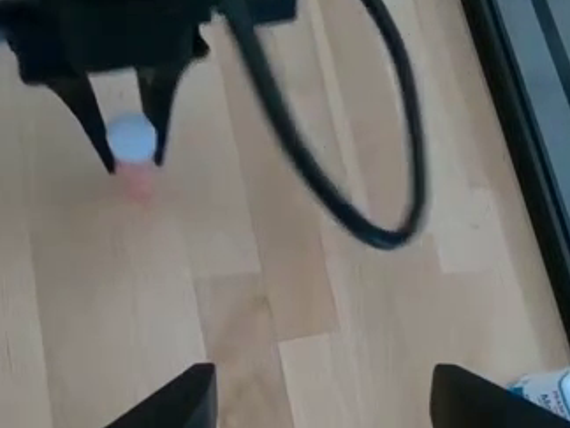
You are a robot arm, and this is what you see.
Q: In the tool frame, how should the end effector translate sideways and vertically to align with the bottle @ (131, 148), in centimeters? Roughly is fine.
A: It's 8 cm left and 2 cm up.
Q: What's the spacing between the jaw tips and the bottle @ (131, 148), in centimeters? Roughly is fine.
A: About 23 cm straight-line.
